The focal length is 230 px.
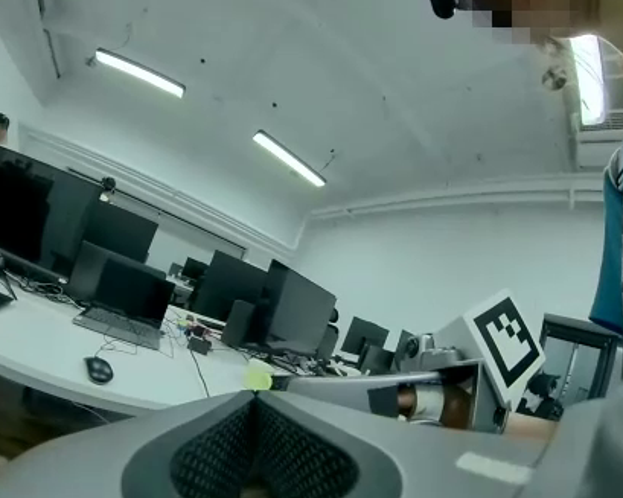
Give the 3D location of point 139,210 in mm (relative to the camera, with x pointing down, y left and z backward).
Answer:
(-714, 2709, -3054)

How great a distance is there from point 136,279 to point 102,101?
12.165ft

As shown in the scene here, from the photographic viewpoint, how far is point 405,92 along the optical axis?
2.196m

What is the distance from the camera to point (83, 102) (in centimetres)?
213.3

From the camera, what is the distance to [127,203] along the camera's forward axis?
9.596 feet

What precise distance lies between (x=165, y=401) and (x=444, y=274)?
2.765 m

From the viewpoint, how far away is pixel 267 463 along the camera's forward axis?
76 mm

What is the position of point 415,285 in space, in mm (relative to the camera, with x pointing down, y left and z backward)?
(394, -1208, -2650)

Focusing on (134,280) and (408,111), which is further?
(408,111)

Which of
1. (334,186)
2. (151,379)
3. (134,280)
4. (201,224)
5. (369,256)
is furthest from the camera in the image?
(334,186)

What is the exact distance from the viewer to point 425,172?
301.2cm

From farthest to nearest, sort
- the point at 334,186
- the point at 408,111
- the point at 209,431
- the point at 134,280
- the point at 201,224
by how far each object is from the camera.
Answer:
the point at 334,186 → the point at 201,224 → the point at 408,111 → the point at 134,280 → the point at 209,431

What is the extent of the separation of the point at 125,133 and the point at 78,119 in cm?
79.5

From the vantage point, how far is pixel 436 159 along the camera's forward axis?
276.4 cm

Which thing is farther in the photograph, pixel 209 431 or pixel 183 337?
pixel 183 337

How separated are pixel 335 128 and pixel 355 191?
1.170m

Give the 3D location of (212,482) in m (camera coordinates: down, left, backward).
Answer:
(0.084, 0.031, -0.052)

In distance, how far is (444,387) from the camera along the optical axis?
0.463ft

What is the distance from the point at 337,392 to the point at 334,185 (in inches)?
155.06

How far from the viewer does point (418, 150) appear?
2.778 meters

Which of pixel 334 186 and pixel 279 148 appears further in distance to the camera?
pixel 334 186

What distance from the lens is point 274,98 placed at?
8.787ft

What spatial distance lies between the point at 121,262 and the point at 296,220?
12.245 feet
